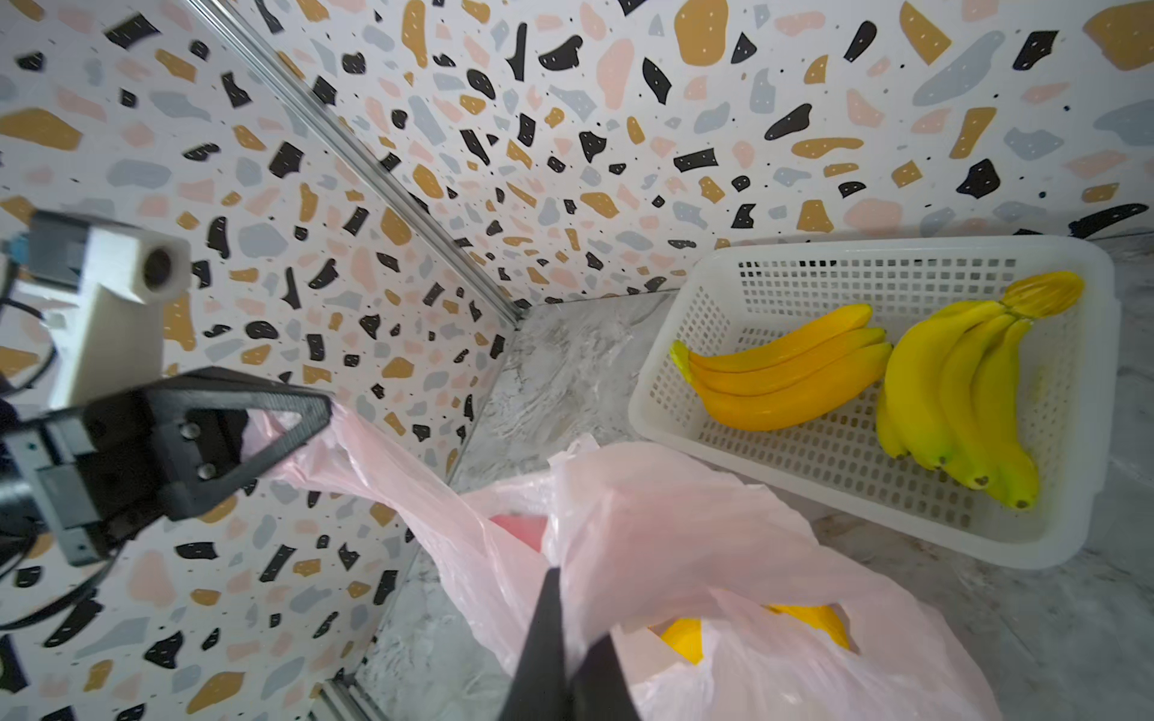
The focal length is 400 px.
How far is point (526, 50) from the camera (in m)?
0.478
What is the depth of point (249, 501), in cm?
60.5
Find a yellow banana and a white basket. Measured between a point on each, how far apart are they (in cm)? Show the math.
Yellow banana: at (851, 316), depth ≈ 42.7 cm
White basket: at (755, 291), depth ≈ 53.5 cm
Offset in the image plane ≈ 6.6 cm
Depth offset = 53.5 - 42.7 = 10.8 cm
Distance = sqrt(offset in the image plane^2 + depth offset^2) = sqrt(6.6^2 + 10.8^2) = 12.7 cm
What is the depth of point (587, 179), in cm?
59.7
